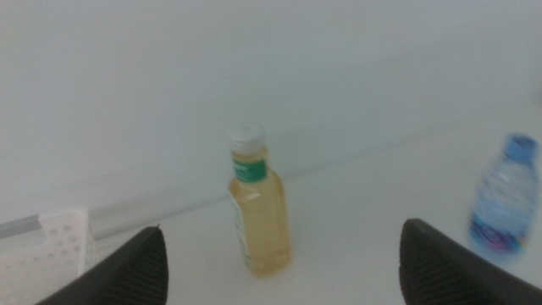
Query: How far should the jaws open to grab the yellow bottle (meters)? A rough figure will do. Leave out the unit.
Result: 0.06
